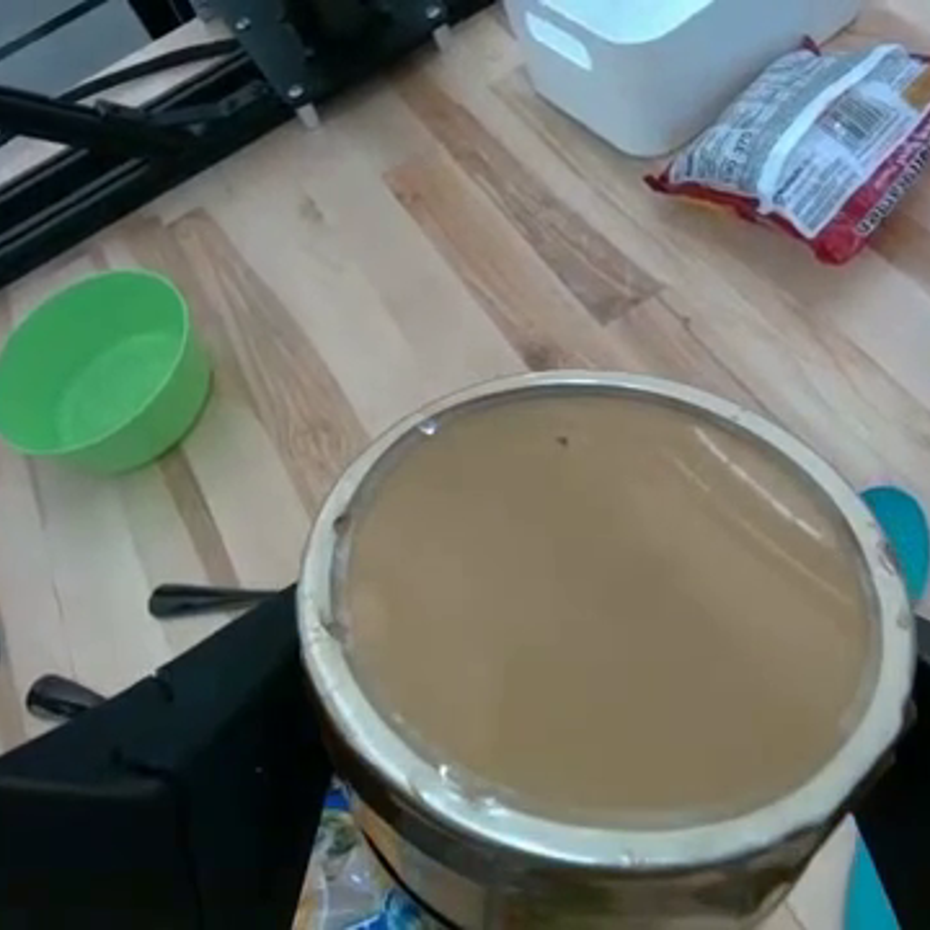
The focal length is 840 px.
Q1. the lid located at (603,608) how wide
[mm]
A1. 59

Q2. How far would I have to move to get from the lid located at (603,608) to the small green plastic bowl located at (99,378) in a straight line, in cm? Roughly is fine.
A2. 48

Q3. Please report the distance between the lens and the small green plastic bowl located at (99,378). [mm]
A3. 490

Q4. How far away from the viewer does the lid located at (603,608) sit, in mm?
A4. 82

